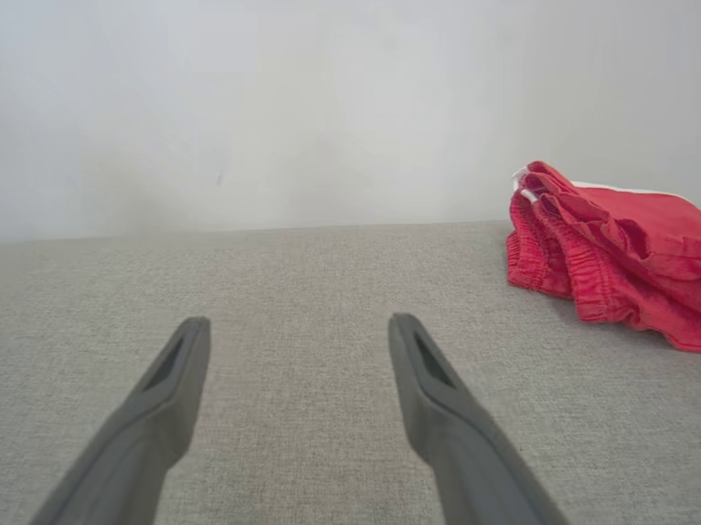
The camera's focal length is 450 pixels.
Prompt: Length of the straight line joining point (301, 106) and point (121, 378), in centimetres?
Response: Roughly 37.6 cm in a straight line.

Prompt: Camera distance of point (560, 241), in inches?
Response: Around 11.1 in.

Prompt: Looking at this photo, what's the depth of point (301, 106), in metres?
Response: Point (301, 106) sits about 0.514 m away.

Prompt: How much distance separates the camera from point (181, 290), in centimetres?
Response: Looks like 30.3 cm.

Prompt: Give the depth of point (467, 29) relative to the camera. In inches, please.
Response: The depth is 19.2 in.

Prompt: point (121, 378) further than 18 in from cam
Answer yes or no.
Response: no

